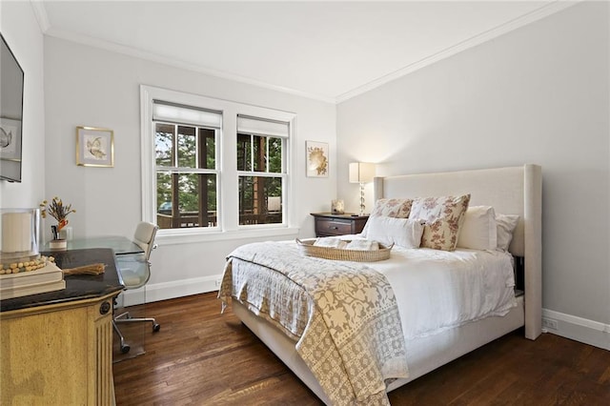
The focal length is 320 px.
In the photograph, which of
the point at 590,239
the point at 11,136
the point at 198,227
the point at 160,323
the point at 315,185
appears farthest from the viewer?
the point at 315,185

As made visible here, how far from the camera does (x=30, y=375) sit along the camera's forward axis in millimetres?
949

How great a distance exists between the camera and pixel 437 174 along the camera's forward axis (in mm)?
3295

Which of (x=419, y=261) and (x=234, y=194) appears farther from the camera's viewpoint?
(x=234, y=194)

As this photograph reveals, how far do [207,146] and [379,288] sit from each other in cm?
299

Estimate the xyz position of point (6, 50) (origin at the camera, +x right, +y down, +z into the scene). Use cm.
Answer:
(-145, -74, 153)

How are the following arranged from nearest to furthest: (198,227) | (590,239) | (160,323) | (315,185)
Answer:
1. (590,239)
2. (160,323)
3. (198,227)
4. (315,185)

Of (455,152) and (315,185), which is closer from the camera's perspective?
(455,152)

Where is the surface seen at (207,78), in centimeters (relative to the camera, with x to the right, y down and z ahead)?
(-116, -148, 377)

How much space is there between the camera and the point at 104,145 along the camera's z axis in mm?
3178

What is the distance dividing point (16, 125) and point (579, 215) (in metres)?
3.85

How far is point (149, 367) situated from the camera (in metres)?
2.13

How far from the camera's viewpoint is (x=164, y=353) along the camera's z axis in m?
2.32

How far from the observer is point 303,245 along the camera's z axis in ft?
7.59

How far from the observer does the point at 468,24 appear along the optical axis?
9.24 ft

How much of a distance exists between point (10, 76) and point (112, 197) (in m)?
1.78

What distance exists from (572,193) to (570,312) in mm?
948

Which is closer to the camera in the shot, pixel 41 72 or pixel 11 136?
pixel 11 136

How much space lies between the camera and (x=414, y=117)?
3.71 metres

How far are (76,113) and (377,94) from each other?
340 cm

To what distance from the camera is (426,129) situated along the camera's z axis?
11.7 ft

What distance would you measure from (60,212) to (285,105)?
2877 millimetres

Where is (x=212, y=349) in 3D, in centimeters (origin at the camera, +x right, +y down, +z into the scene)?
(-70, 110, 238)
